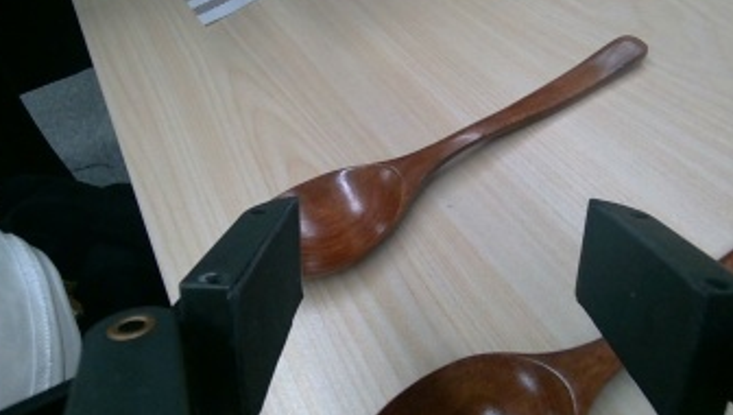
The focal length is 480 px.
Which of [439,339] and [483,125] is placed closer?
[439,339]

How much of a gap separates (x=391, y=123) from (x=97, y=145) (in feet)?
4.374

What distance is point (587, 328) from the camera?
144 millimetres

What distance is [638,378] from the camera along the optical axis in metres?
0.080

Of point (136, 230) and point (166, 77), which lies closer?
point (166, 77)

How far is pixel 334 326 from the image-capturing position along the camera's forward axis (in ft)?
0.546

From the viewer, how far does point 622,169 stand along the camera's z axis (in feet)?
0.556

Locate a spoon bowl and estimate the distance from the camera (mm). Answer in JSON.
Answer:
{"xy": [478, 405], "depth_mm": 133}

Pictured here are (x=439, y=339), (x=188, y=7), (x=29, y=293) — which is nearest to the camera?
(x=439, y=339)

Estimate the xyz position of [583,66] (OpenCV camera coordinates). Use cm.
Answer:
(9.3, -6.0, 19.5)

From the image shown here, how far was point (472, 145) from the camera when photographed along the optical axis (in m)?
0.185

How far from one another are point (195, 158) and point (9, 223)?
0.571 ft

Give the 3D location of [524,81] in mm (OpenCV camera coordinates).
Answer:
(70, -56, 204)

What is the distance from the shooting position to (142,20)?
1.040 ft

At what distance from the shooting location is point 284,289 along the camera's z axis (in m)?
0.089

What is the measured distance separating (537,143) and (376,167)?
6.5cm

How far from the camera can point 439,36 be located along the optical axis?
0.235 metres

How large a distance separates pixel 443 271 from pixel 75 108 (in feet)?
5.180
